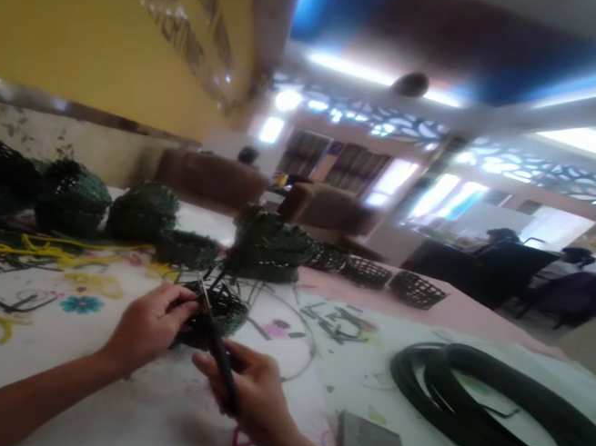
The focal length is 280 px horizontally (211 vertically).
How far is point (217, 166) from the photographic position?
5.714 feet

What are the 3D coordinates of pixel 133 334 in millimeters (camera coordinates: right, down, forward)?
(-150, 134, 217)

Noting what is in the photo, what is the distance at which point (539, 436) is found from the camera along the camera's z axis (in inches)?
20.14

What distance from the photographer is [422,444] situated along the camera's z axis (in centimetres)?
36.3

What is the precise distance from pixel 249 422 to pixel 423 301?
2.852 feet

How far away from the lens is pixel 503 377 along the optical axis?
0.615 metres

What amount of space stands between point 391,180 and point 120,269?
6.875 m

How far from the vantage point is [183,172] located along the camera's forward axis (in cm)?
175.3

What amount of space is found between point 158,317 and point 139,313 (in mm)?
20

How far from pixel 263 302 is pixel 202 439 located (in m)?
0.379

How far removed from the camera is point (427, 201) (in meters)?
7.224

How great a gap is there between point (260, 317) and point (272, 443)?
34.3 cm

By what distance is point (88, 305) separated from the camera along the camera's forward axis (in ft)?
1.203

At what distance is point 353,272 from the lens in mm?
1034

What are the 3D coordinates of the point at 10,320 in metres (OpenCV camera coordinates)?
(-0.375, 0.163, 0.271)

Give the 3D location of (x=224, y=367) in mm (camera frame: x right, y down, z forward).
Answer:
(-66, 178, 231)

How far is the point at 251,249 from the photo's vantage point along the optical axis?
641 mm

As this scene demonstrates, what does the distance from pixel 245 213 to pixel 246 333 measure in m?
0.343
